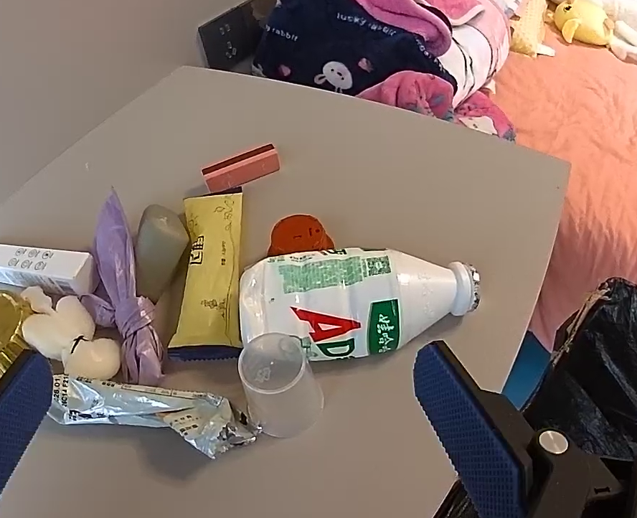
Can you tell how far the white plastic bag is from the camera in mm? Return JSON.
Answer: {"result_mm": null}
So how far away from us is the white drink bottle seen at (341, 300) in this picture in mm? Return JSON.
Answer: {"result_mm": 241}
Give an estimate of the distance between the point at (523, 261) and the point at (262, 272). [mm] Return JSON.
Answer: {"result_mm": 182}
Give a pixel on a knotted purple bag, and its distance along the optical axis in mm. Return JSON.
Answer: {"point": [125, 296], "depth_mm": 262}
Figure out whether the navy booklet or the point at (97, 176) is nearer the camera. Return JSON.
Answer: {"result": null}
If I'm looking through this camera, how far away is the yellow packet in mm? Return JSON.
Answer: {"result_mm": 272}
